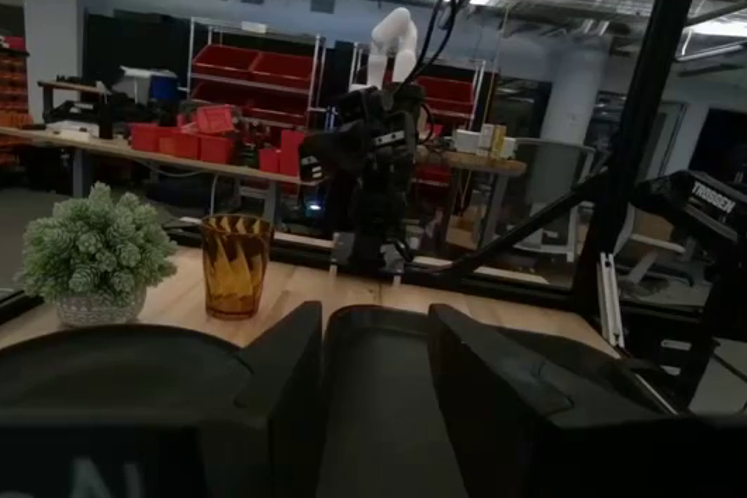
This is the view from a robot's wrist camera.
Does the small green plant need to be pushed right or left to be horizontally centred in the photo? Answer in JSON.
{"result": "right"}
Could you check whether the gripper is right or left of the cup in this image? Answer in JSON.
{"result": "right"}
